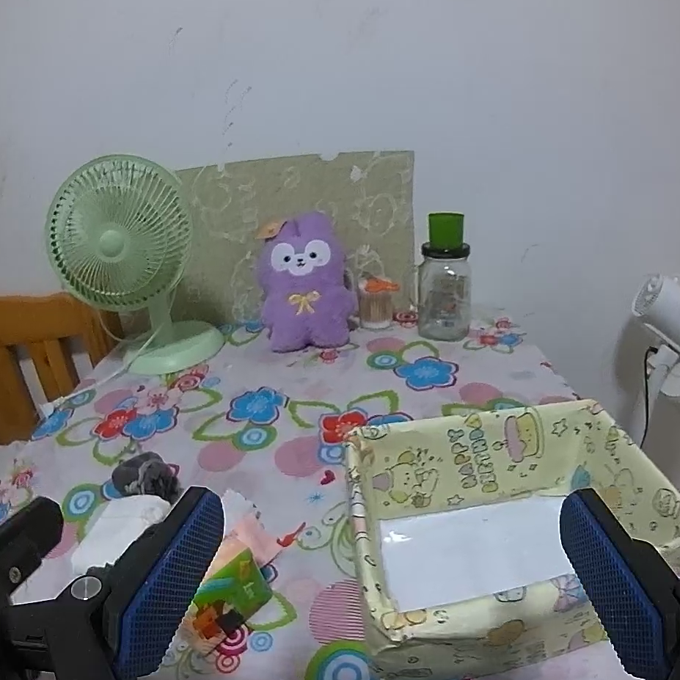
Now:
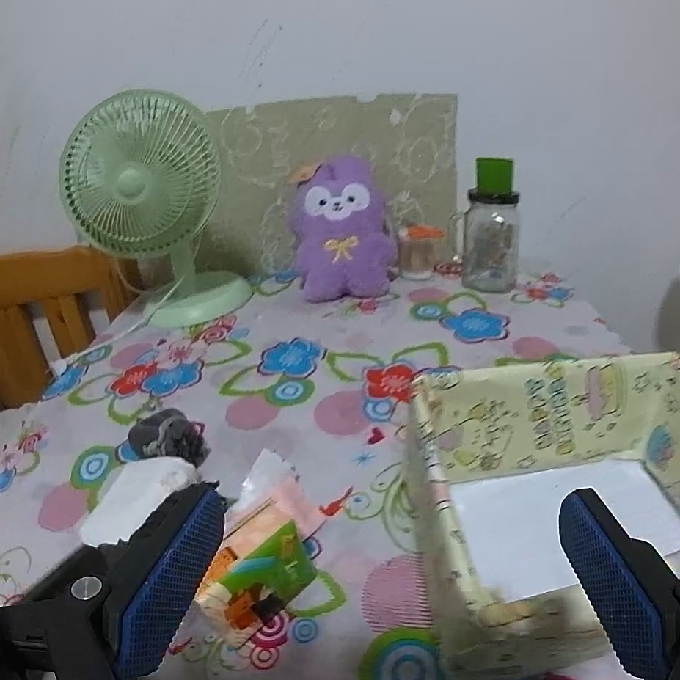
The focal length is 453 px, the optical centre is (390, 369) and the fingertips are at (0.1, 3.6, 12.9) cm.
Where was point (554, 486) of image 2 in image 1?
[482, 520]
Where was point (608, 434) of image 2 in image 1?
[530, 474]
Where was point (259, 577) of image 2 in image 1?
[221, 595]
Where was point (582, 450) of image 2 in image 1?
[507, 489]
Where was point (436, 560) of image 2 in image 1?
[360, 582]
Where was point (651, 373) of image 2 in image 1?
[568, 419]
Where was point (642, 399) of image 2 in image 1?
[562, 442]
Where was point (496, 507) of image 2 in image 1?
[428, 539]
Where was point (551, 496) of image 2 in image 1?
[480, 528]
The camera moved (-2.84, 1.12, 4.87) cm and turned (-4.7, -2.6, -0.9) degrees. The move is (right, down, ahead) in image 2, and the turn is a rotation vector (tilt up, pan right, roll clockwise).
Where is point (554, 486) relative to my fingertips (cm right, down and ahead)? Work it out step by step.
Same point in image 1: (482, 520)
Lens distortion: too large to triangulate
Depth ≈ 29.6 cm
Right of the camera ≈ 11.5 cm
Down from the camera ≈ 8.3 cm
Offset = (right, down, depth) - fingertips = (11.5, 8.3, 29.6) - (0.1, 3.6, 12.9) = (11.4, 4.7, 16.7) cm
Is that point where the fingertips would close? no
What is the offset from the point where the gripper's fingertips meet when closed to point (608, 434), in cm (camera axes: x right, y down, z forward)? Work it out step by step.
Same point in image 1: (530, 474)
Lens distortion: too large to triangulate
Depth ≈ 29.2 cm
Right of the camera ≈ 15.4 cm
Down from the camera ≈ 4.6 cm
Offset = (right, down, depth) - fingertips = (15.4, 4.6, 29.2) - (0.1, 3.6, 12.9) = (15.3, 1.0, 16.3) cm
Is that point where the fingertips would close? no
